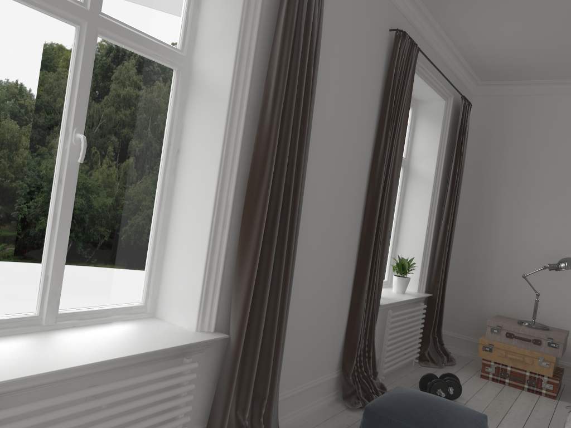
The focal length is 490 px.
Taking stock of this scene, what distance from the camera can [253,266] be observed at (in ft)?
7.57

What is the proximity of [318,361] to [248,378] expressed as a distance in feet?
3.31

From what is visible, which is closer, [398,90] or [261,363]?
[261,363]

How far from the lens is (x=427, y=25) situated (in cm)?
409

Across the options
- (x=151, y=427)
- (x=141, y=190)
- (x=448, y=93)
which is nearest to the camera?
(x=151, y=427)

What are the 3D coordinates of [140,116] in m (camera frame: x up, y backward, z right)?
(0.45, -2.30, -0.68)

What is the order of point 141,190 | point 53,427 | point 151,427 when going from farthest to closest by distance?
point 141,190 → point 151,427 → point 53,427

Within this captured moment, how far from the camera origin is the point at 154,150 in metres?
2.39

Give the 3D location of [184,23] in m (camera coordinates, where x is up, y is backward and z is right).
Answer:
(0.94, -2.43, -0.50)

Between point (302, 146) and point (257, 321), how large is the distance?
0.91 metres

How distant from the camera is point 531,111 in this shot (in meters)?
5.25

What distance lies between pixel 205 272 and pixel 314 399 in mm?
1490

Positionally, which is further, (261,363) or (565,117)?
(565,117)

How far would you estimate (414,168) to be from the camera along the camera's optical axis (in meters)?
5.06

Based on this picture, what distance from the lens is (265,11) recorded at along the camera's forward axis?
7.87 ft

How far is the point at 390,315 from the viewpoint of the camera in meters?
4.04

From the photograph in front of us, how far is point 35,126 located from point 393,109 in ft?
8.18

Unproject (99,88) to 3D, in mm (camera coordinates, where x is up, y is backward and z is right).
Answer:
(536, -2107, -792)

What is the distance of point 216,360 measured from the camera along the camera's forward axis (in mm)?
2419

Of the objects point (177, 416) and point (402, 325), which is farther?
point (402, 325)

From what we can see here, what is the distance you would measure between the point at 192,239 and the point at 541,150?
4271mm

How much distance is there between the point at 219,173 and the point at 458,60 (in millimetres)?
3467

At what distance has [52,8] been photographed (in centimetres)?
187
